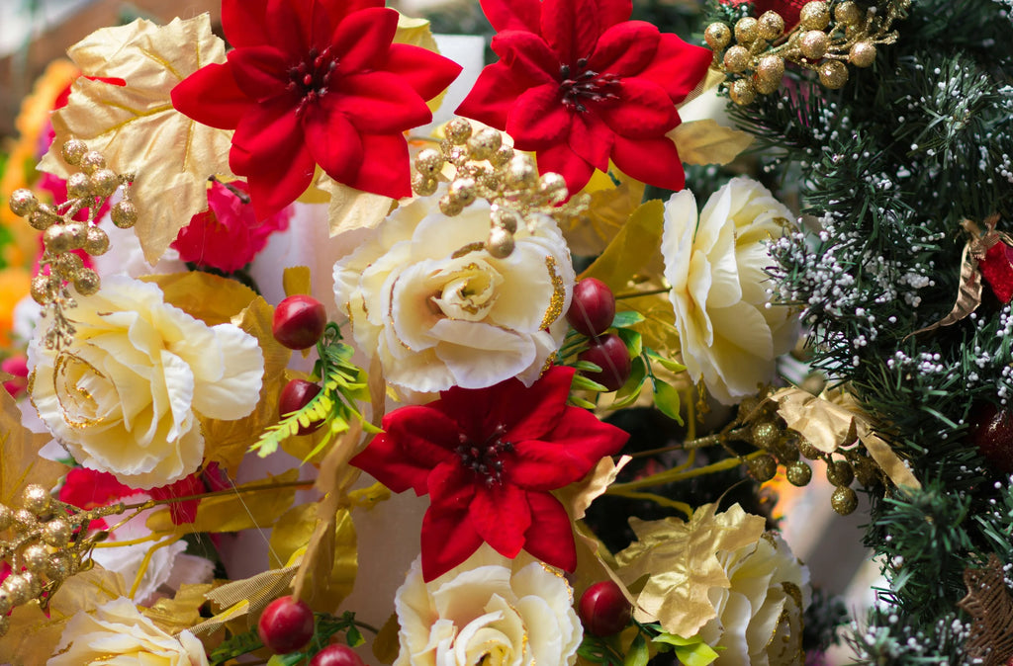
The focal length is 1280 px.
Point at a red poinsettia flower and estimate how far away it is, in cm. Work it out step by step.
Location: (492, 467)
Edge pixels: (355, 465), (625, 442)
Size in pixels = √((625 - 355)² + (465 - 442)²) = 271 px
Actual size ≈ 10.5 cm
Distance from the camera = focal length × actual size / size in pixels = 1280 × 10.5 / 271 = 49.6 cm
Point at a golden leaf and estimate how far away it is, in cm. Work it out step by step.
Location: (146, 120)
Edge pixels: (129, 25), (161, 255)
Size in pixels = √((161 - 129)² + (255 - 25)²) = 232 px
Actual size ≈ 9.6 cm
Distance from the camera = focal length × actual size / size in pixels = 1280 × 9.6 / 232 = 53.0 cm
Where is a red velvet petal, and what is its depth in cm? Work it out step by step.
Location: (271, 156)
Edge pixels: (265, 103), (278, 210)
Size in pixels = √((278 - 265)² + (210 - 103)²) = 108 px
Actual size ≈ 4.3 cm
Distance from the camera = focal length × actual size / size in pixels = 1280 × 4.3 / 108 = 51.0 cm
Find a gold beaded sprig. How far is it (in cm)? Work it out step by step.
Location: (73, 234)
Edge pixels: (46, 345), (91, 151)
Size in pixels = √((91 - 46)² + (345 - 151)²) = 199 px
Actual size ≈ 7.6 cm
Distance from the camera = focal length × actual size / size in pixels = 1280 × 7.6 / 199 = 48.9 cm
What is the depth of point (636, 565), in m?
0.535
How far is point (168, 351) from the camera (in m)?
0.492
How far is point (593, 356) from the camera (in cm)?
51.0
